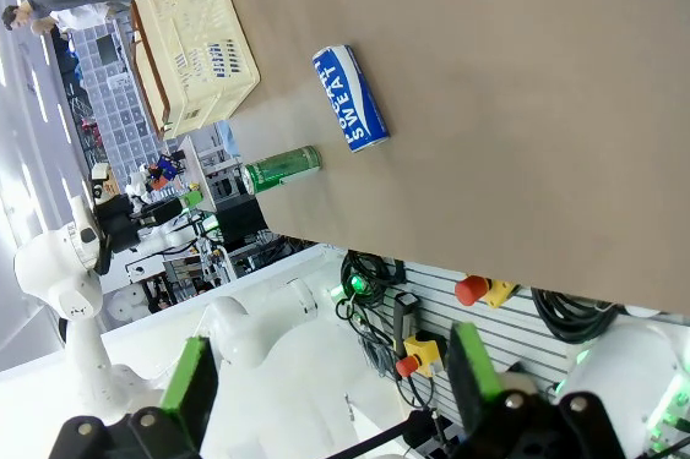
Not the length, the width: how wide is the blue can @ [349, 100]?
approx. 4.9 centimeters
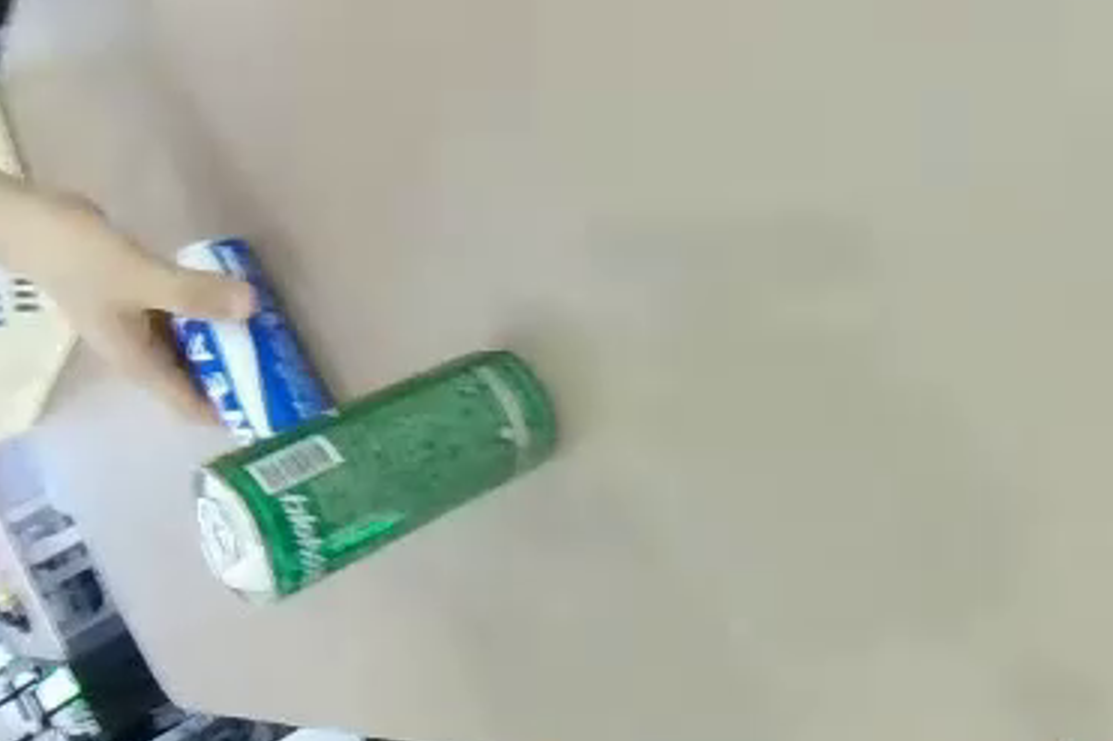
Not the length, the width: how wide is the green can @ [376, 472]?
approx. 4.7 centimeters
